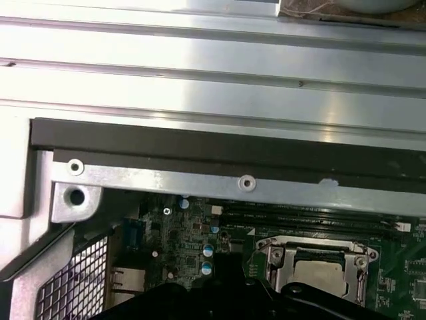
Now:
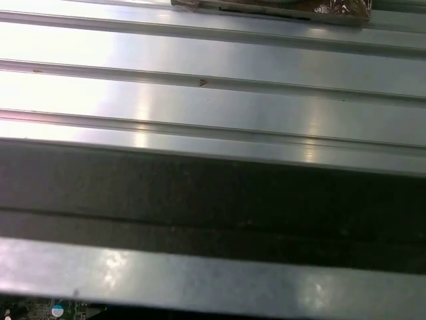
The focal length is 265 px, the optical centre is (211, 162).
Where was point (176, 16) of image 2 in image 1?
[280, 26]
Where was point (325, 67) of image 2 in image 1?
[413, 69]
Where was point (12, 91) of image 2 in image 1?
[143, 93]
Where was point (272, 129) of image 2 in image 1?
[364, 124]
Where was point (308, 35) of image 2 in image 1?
[398, 41]
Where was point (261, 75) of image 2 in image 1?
[355, 78]
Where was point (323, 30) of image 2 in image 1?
[412, 36]
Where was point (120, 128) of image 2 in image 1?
[233, 124]
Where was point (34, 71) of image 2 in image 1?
[159, 75]
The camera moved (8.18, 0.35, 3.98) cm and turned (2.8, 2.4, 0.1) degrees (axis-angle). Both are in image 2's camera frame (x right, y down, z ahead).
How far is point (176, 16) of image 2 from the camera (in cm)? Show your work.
In image 1: (280, 26)
Lens distortion: small
With the camera's turn undone = (280, 26) rotated by (-2.8, -2.4, -0.1) degrees = (267, 43)
Parallax in x = 267 - 176 = 91 px
Pixels from centre = 267 - 211 = 56 px
Depth = (focal length · move right - pixels from centre · move ahead) / parallax = (265 · 8.18 - 56 · 3.98) / 91 = (2167.7 - 222.88) / 91 = 1944.82 / 91 = 21.4 cm
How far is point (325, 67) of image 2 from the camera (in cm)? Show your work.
In image 1: (413, 69)
Lens distortion: small
With the camera's turn undone = (413, 69) rotated by (-2.8, -2.4, -0.1) degrees = (393, 86)
Parallax in x = 393 - 325 = 68 px
Pixels from centre = 393 - 211 = 182 px
Depth = (focal length · move right - pixels from centre · move ahead) / parallax = (265 · 8.18 - 182 · 3.98) / 68 = (2167.7 - 724.36) / 68 = 1443.34 / 68 = 21.2 cm
